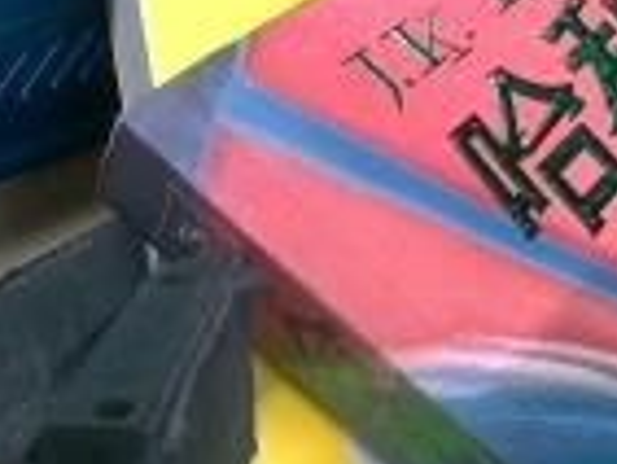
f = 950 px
The distance of pixel 317,461 from the cover at 597,111 is about 5.8 cm.
From the viewpoint of this photo, pixel 251,453 is 9.2 cm away.
From the camera, pixel 59,146 is more distant than pixel 409,251 by 9.4 cm.
The camera is separated from pixel 317,461 by 9.5 cm.
The cover at 597,111 appears at a camera distance of 11.9 cm.
Pixel 518,273 appears at a camera distance of 9.7 cm.
The 3D distance between pixel 59,146 and pixel 518,273 comes to 11.6 cm.
The camera sees pixel 597,238 at a depth of 10.3 cm.
